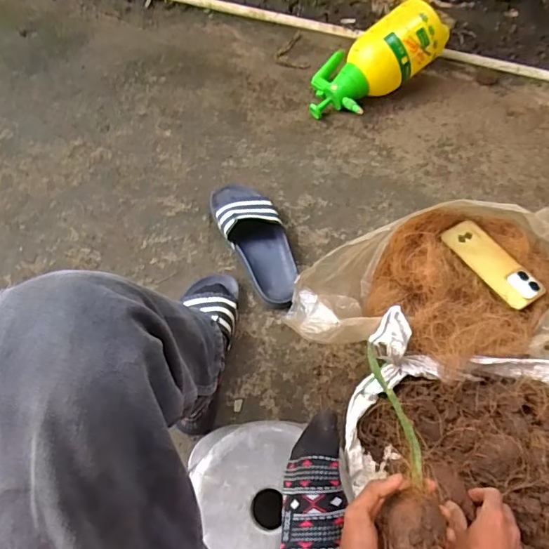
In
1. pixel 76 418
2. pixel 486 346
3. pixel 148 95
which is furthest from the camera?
pixel 148 95

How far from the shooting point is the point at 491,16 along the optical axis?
1.089m

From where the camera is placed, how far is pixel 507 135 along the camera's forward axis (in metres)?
0.961

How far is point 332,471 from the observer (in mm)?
500

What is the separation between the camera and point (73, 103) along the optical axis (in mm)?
969

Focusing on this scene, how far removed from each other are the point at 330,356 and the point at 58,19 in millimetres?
948

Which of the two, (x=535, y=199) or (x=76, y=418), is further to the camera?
(x=535, y=199)

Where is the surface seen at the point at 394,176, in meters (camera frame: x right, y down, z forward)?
(0.231, -0.189, 0.920)

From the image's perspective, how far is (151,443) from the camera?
275 millimetres

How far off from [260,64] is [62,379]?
3.113 feet

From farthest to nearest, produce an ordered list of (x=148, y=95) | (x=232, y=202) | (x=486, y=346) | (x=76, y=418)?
1. (x=148, y=95)
2. (x=232, y=202)
3. (x=486, y=346)
4. (x=76, y=418)

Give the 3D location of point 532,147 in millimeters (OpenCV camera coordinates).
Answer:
(512, -253, 945)

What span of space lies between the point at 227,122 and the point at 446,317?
22.57 inches

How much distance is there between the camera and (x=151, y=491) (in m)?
0.290

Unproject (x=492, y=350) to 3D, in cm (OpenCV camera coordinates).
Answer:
(31.2, 10.9, 68.2)

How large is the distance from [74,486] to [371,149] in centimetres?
84.1

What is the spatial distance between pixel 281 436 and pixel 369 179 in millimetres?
537

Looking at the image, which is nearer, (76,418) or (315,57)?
(76,418)

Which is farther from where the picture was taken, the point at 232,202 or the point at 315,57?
the point at 315,57

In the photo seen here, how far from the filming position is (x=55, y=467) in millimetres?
239

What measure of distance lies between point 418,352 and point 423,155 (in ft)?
1.449

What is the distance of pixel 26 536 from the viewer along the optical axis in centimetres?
24.5

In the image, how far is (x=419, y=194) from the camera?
903 mm
